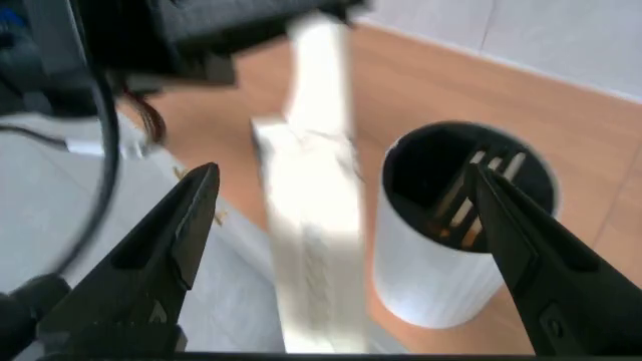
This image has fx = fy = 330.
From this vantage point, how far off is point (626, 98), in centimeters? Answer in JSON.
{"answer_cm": 60.2}
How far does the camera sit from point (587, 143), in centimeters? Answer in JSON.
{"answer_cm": 55.1}
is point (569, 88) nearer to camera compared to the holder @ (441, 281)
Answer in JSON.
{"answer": false}
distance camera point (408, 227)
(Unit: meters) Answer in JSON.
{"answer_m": 0.269}
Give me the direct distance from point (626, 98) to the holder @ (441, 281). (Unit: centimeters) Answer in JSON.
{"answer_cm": 61.5}
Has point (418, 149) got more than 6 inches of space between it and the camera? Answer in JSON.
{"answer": true}
